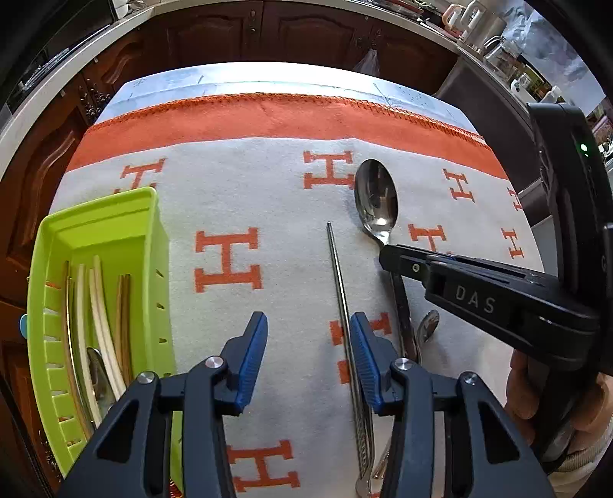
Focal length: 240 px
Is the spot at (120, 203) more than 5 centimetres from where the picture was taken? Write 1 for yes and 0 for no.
1
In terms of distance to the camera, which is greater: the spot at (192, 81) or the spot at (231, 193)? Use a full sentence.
Of the spot at (192, 81) and the spot at (231, 193), the one sitting further away is the spot at (192, 81).
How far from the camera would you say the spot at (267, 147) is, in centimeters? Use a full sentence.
In this image, the depth of the spot at (267, 147) is roughly 19.6 centimetres.
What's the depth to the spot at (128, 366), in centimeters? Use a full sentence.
The camera sees the spot at (128, 366) at a depth of 11.3 centimetres.
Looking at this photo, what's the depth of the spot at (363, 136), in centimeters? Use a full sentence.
Seen from the camera, the spot at (363, 136) lies at a depth of 22.4 centimetres.
